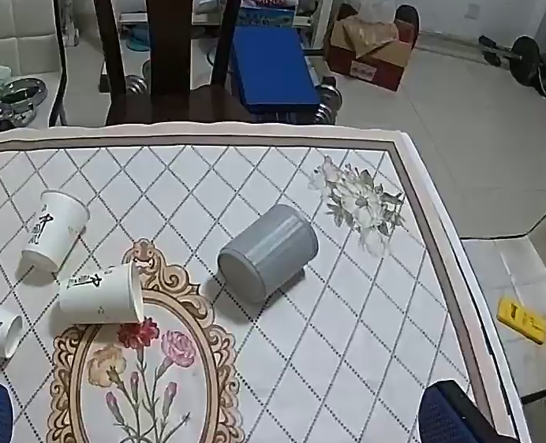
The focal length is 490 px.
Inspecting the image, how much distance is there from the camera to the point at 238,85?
1.77m

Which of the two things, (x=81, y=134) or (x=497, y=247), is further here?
(x=497, y=247)

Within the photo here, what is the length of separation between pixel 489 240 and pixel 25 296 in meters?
1.07

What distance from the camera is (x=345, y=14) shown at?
2.21 metres

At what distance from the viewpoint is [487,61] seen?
2.81 m

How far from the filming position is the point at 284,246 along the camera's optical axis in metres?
0.57

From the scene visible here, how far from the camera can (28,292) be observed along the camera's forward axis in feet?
1.81

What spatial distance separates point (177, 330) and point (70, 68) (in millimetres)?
1926

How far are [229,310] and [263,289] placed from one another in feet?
0.20

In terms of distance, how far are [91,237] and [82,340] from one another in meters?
0.15

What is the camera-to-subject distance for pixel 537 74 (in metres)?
2.64

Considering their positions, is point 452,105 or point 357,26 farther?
point 452,105

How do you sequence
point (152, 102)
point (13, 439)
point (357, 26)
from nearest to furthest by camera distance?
point (13, 439)
point (152, 102)
point (357, 26)

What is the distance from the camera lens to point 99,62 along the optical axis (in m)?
2.12

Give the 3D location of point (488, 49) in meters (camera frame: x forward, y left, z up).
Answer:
(2.764, -1.398, 1.100)

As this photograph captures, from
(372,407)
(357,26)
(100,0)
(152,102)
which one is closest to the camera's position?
(372,407)

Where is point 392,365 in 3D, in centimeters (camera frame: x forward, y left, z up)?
(57.4, -15.2, -17.6)

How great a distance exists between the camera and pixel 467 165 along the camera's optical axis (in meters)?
2.04

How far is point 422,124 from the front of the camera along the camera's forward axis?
217.3 cm

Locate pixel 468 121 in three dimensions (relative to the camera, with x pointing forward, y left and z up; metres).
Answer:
(2.285, -0.994, 0.505)

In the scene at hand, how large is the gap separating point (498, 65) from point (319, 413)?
296.7 centimetres

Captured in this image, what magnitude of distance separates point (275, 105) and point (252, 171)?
1.06m
